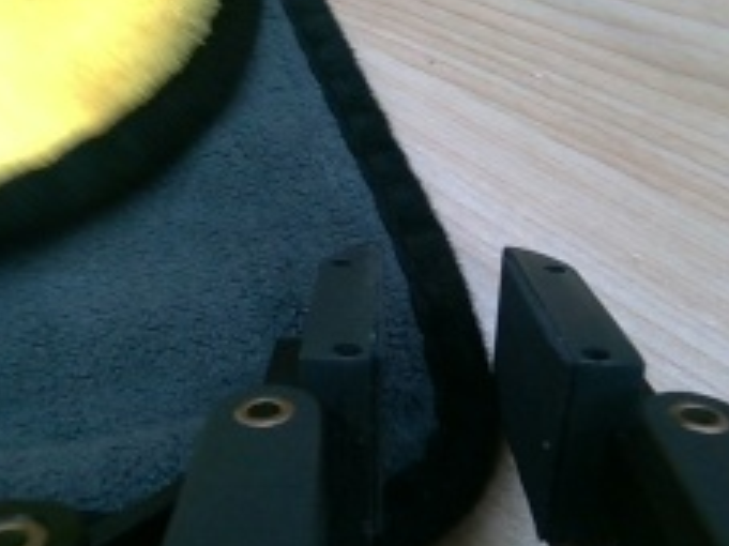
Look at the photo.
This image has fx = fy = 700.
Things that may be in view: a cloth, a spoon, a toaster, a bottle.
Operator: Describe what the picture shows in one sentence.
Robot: A dark gripper is positioned over the edge of a blue-grey cloth with black trim, which lies on a pale wood-grain surface with a fuzzy yellow area in the upper left corner.
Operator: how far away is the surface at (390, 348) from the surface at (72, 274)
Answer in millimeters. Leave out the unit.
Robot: 48
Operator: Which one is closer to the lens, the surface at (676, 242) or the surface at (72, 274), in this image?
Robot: surface at (72, 274)
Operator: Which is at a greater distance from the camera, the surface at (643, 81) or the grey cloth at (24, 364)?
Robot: surface at (643, 81)
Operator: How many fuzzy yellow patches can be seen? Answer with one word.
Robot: One
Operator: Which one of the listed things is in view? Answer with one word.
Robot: Cloth
